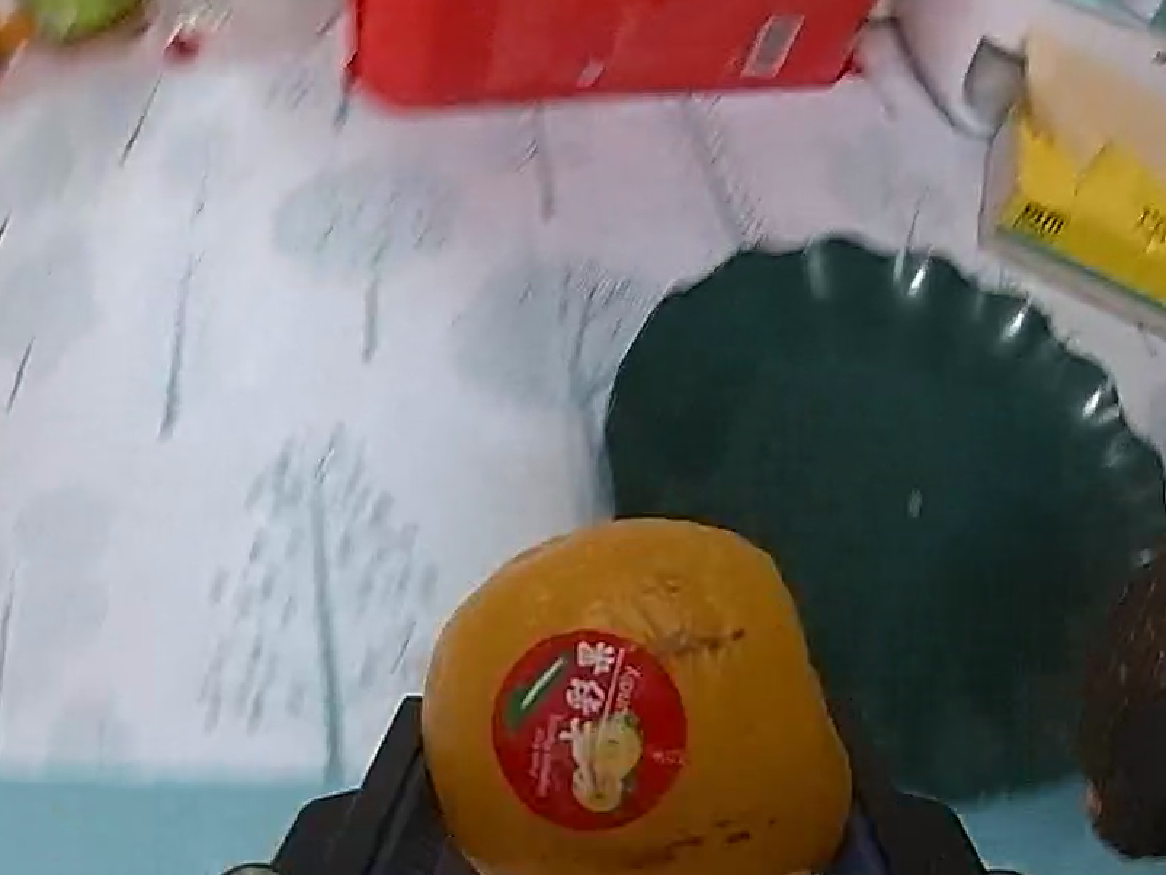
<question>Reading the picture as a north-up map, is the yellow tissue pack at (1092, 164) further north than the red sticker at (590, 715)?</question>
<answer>Yes</answer>
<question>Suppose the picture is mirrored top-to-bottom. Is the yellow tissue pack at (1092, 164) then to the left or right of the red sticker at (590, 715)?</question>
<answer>Right</answer>
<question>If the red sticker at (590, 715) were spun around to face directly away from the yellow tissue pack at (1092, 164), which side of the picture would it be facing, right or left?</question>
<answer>Left</answer>
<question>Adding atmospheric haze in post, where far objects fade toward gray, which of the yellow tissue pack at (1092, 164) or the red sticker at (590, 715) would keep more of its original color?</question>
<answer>The red sticker</answer>
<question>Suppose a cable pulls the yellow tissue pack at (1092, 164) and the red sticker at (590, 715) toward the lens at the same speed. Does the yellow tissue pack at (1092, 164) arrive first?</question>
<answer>No</answer>
